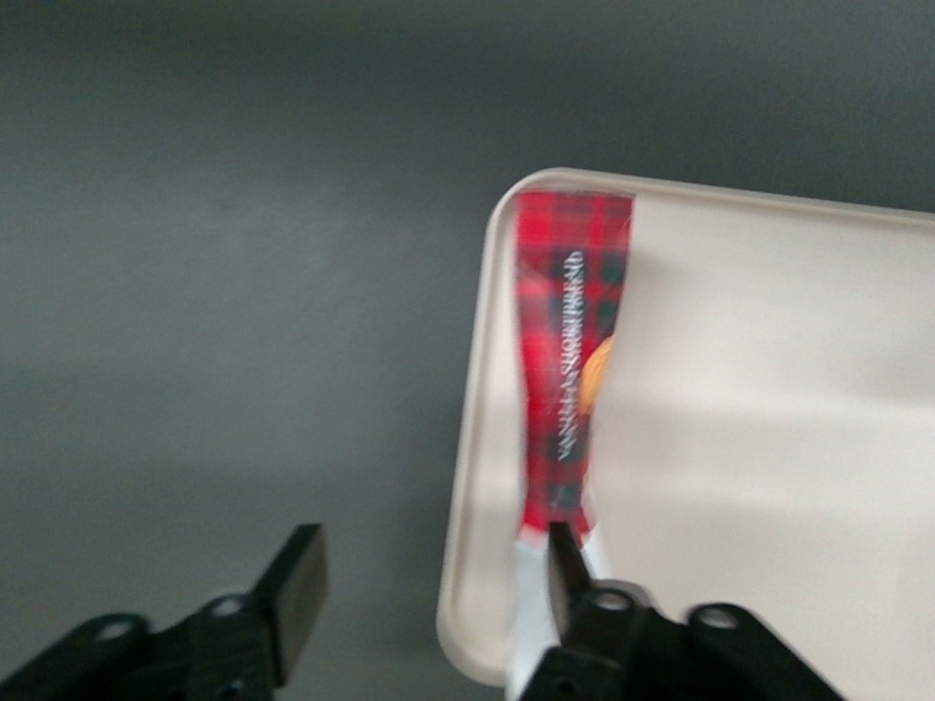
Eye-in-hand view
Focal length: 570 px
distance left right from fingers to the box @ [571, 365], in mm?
46 mm to the right

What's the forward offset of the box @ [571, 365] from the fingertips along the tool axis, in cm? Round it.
3 cm

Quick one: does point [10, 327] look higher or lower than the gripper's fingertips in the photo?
higher

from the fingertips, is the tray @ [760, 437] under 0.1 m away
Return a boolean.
false

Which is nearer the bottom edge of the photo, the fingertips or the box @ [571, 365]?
the fingertips

